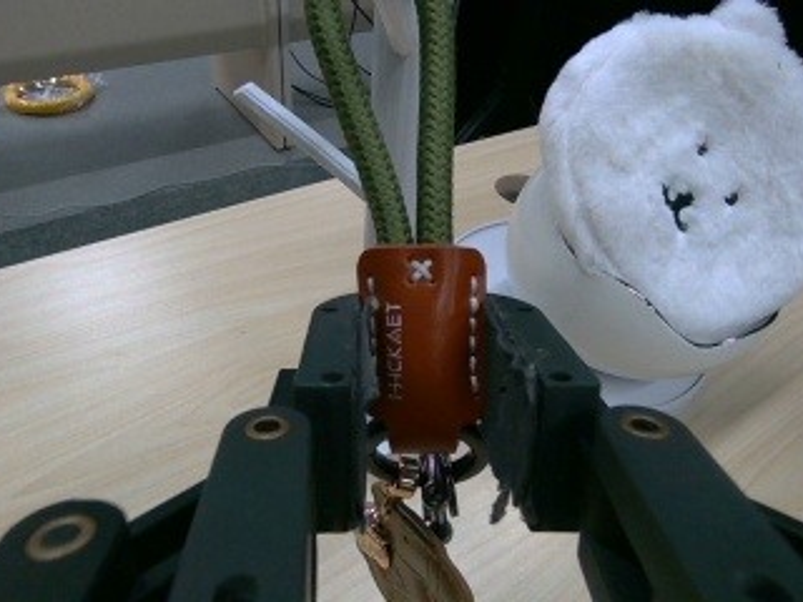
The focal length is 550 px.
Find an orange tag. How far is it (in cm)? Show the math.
Position in the image: (420, 282)
Edge pixels: (421, 247), (421, 452)
Size in pixels = 452 - 247 = 205 px
Actual size ≈ 3.5 cm
Depth = focal length · actual size / size in pixels = 550 · 3.5 / 205 = 9.4 cm
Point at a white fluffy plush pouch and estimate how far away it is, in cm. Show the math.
Position in the image: (701, 194)
Edge pixels: (594, 275), (796, 55)
Size in pixels = √((796 - 594)² + (275 - 55)²) = 299 px
Actual size ≈ 12.5 cm
Depth = focal length · actual size / size in pixels = 550 · 12.5 / 299 = 23.0 cm
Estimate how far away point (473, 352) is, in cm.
9.6
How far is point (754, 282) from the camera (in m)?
0.240
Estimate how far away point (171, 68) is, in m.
2.089
